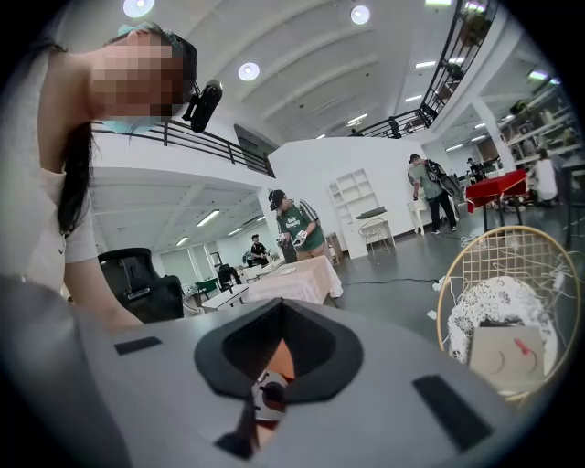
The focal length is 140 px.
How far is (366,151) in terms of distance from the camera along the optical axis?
103.17 inches

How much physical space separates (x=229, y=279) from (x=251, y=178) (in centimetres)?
256.5

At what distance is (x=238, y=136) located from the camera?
381.7cm

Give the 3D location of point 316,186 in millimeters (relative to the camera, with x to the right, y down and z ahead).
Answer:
(757, -1134, 3213)

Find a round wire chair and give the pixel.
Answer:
[480,265]

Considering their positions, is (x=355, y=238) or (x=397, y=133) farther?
(x=397, y=133)

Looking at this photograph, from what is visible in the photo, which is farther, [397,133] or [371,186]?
[397,133]

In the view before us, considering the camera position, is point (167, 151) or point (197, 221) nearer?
point (167, 151)

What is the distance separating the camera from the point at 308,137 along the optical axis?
219.00 inches

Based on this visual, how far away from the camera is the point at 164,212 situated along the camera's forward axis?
8.614ft

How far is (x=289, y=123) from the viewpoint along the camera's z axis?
4.691 meters

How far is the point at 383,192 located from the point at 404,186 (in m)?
0.509

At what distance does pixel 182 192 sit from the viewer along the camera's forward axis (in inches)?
91.81

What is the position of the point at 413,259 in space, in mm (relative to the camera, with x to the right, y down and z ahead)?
(1827, 365, 1539)

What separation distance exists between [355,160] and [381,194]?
971 millimetres

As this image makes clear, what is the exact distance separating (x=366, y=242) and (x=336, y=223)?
2.663 ft

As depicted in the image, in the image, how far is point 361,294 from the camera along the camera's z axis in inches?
53.89

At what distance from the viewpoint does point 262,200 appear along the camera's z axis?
125.99 inches
